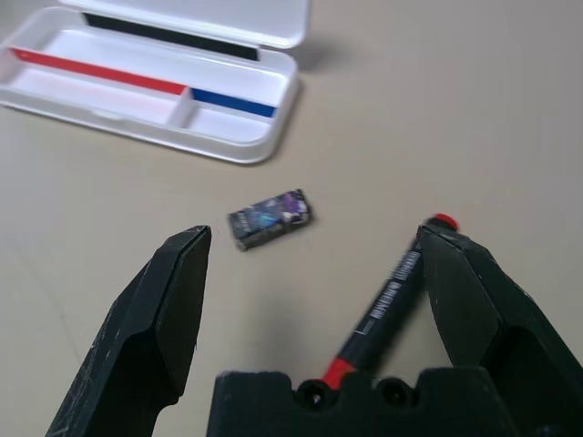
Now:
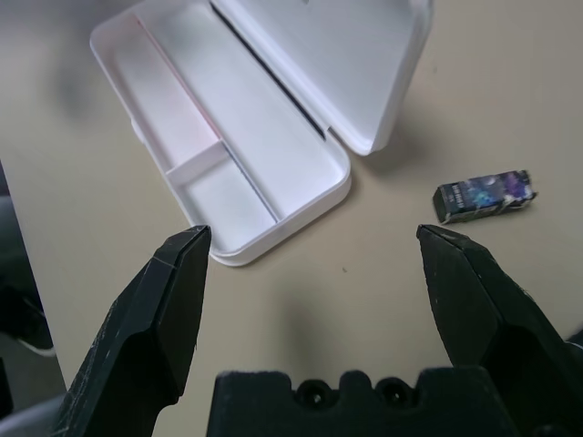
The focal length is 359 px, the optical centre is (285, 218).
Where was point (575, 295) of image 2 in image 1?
[354, 288]
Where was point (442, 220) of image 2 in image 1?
[236, 247]
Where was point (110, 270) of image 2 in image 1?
out of view
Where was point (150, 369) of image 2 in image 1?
on the gripper
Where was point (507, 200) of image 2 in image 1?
[287, 217]
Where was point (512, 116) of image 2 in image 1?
[288, 147]
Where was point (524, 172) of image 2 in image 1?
[296, 191]
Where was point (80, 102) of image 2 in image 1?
out of view
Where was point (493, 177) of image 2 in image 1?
[271, 200]
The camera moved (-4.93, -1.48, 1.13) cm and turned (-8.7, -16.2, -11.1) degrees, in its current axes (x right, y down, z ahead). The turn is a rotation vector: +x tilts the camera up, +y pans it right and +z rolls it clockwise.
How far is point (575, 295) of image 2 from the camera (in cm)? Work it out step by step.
Match in image 1: (354, 288)
Lens distortion: small
Corrected for the turn = (354, 288) rotated by (8.7, 16.2, 11.1) degrees = (454, 260)
Shift in x = 454 - 575 = -121 px
Pixels from centre = 454 - 285 = 169 px
Depth = (focal length · move right - pixels from centre · move ahead) / shift = (359 · (-4.93) - 169 · 1.13) / (-121) = (-1769.87 - 190.97) / (-121) = -1960.84 / (-121) = 16.2 cm
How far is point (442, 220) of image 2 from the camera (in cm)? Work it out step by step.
Match in image 1: (236, 247)
Lens distortion: small
Corrected for the turn = (236, 247) rotated by (8.7, 16.2, 11.1) degrees = (338, 192)
Shift in x = 338 - 442 = -104 px
Pixels from centre = 338 - 285 = 53 px
Depth = (focal length · move right - pixels from centre · move ahead) / shift = (359 · (-4.93) - 53 · 1.13) / (-104) = (-1769.87 - 59.89) / (-104) = -1829.76 / (-104) = 17.6 cm
